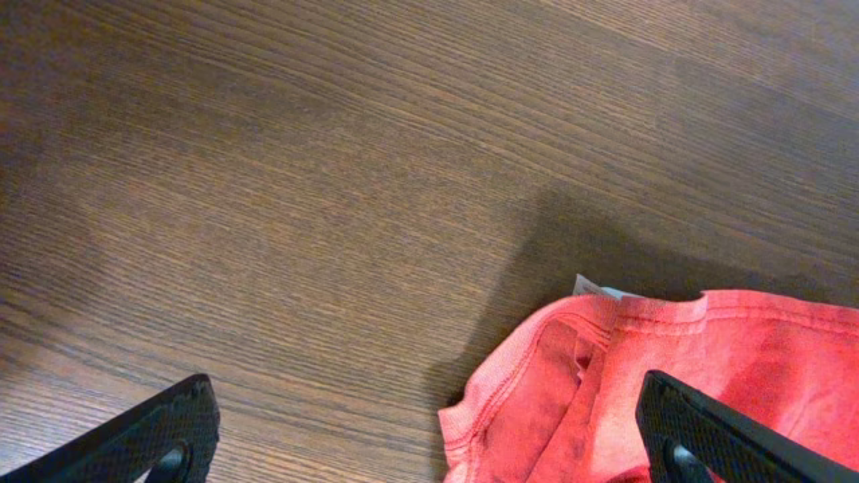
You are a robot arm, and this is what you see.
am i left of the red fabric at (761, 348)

Yes

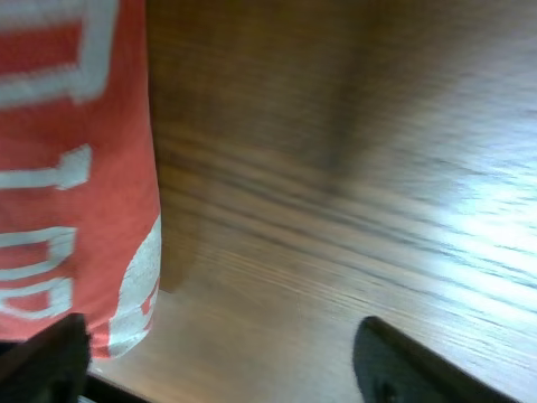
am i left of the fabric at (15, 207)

No

